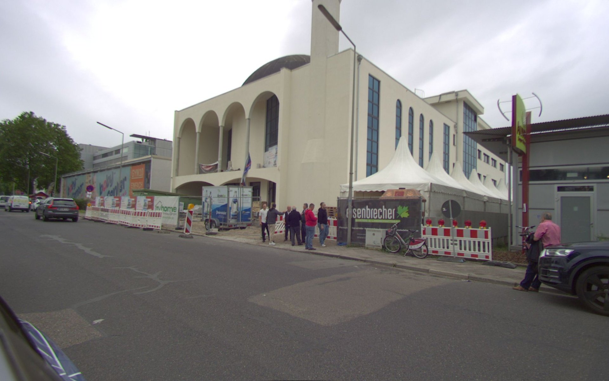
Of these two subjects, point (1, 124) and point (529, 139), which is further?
point (1, 124)

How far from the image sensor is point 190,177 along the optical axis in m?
33.0

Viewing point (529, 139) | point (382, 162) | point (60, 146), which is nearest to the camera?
point (529, 139)

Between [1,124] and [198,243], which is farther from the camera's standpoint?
[1,124]

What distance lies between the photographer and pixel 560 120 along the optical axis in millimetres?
12540

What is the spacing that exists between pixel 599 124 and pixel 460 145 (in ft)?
85.8

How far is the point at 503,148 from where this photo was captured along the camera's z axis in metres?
16.4

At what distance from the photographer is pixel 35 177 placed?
79.8 metres

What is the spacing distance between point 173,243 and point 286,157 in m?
13.6

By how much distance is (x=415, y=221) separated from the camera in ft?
37.9

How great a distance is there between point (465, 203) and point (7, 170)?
9207cm

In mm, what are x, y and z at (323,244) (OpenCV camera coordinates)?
(959, 2174, 12900)

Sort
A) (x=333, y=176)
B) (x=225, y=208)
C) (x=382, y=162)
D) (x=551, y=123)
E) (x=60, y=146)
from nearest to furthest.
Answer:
(x=551, y=123), (x=225, y=208), (x=333, y=176), (x=382, y=162), (x=60, y=146)

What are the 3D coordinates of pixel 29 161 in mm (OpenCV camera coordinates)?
(-64330, -6533, 75221)

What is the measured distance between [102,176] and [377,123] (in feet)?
161

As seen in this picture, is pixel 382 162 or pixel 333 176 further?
pixel 382 162

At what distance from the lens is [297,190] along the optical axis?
2316cm

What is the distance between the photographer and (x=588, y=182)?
12.0m

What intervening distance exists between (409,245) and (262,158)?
19.5 metres

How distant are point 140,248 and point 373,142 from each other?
17484mm

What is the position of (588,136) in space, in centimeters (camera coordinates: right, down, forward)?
(1101, -196, 1206)

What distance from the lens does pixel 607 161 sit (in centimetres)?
1172

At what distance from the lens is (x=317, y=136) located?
21.8 metres
